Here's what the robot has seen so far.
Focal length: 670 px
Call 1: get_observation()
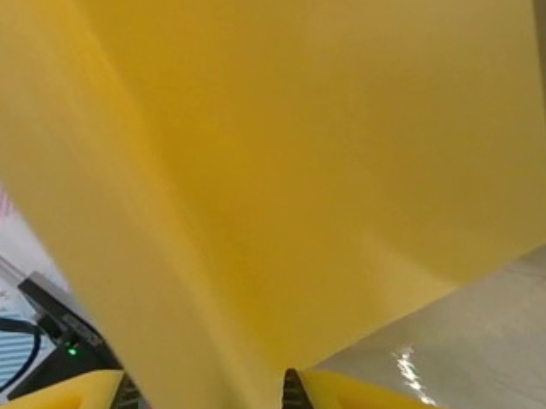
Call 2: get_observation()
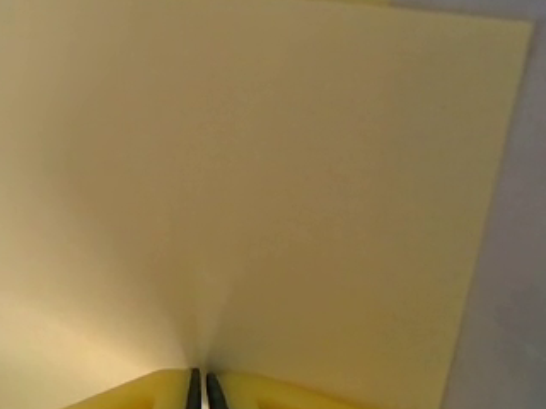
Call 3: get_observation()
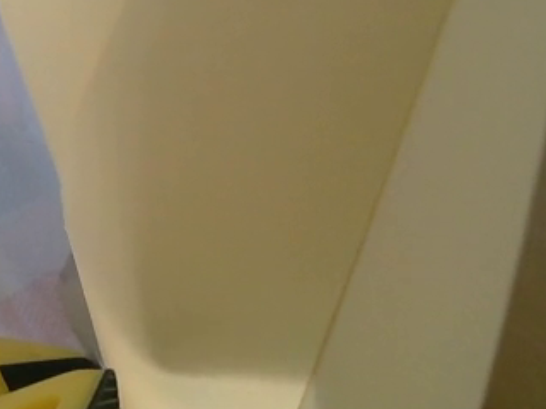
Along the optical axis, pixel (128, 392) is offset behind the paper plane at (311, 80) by 54 mm.
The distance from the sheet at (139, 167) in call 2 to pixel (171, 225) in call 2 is 8 mm.
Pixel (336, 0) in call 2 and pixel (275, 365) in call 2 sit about 47 mm from each other.
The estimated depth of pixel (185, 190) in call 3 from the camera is 83 mm.
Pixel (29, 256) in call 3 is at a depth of 154 mm.
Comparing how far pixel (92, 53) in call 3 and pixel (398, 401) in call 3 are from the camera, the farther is pixel (92, 53) in call 3.
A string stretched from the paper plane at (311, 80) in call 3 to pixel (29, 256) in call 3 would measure 111 mm.
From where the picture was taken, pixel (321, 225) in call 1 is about 107 mm away.
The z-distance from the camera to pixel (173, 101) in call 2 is 63 mm.
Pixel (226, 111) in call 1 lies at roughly 100 mm from the camera.
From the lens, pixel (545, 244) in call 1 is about 94 mm away.
